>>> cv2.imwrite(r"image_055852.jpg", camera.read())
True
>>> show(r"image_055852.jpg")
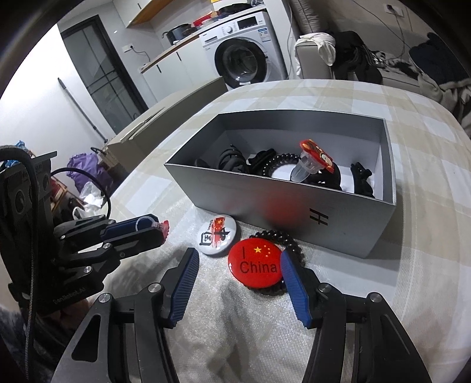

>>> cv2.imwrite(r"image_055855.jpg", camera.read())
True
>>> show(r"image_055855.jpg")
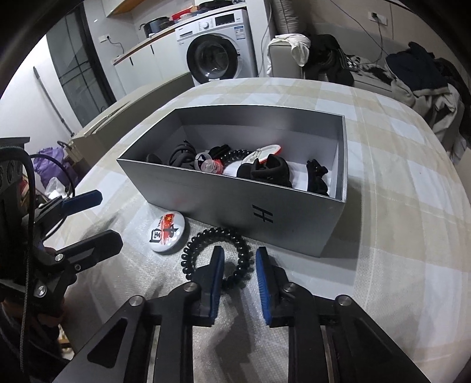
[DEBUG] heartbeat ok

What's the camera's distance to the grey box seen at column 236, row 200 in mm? Around 106 mm.
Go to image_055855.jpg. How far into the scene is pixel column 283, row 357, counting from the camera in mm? Looks like 82 mm.
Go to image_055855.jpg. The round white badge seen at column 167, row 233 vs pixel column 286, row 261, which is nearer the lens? Pretty sure it's pixel column 286, row 261.
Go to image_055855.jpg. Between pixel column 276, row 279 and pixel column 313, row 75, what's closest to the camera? Pixel column 276, row 279.
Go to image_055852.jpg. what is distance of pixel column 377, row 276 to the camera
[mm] Estimated at 96 mm.
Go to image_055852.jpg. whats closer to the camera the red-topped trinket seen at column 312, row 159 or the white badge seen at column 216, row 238 The red-topped trinket is closest.
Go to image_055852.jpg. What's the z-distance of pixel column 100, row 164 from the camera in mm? Close to 985 mm.
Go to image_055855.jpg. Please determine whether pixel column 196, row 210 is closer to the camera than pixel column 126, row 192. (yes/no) yes
